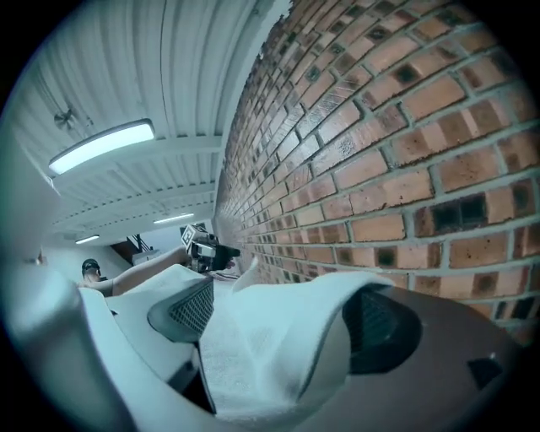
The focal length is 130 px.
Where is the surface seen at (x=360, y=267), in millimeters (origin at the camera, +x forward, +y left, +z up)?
(252, -205, -112)

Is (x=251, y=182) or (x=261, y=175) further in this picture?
(x=251, y=182)

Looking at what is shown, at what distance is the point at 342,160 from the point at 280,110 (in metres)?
0.31

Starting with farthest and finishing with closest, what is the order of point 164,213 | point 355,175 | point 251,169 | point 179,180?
point 164,213 → point 179,180 → point 251,169 → point 355,175

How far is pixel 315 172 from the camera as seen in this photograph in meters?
0.32

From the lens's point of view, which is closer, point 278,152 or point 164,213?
point 278,152

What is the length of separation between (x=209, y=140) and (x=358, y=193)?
176.2 cm

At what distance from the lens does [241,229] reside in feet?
3.72

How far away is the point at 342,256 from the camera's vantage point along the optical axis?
295 millimetres

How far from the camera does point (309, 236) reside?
0.40m

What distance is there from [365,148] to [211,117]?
1.58 metres

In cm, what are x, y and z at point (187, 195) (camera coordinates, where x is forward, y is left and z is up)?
(249.8, 189.0, 52.7)

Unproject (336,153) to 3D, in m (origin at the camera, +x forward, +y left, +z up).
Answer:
(0.255, -0.145, 0.151)

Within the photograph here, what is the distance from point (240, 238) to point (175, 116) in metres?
1.46

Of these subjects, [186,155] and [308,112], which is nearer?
[308,112]

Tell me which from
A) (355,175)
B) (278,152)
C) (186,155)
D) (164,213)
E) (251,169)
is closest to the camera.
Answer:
(355,175)

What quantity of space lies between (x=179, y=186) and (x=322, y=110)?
3.00 meters

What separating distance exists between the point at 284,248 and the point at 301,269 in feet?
0.39

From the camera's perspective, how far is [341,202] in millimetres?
275

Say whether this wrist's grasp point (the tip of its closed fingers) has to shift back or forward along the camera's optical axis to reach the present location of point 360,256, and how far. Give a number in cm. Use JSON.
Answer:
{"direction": "forward", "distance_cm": 14.5}

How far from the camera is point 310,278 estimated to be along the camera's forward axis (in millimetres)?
426

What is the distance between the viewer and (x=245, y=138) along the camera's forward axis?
0.68m

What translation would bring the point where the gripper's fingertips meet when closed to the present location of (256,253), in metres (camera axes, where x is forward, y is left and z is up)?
(0.801, 0.115, -0.200)

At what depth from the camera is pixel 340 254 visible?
11.87 inches

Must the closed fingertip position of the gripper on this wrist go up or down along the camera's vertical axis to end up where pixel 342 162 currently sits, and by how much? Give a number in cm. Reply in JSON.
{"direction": "up", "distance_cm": 17.8}

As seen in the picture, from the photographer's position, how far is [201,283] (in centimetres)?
7.5

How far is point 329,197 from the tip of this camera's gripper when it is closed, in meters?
0.27
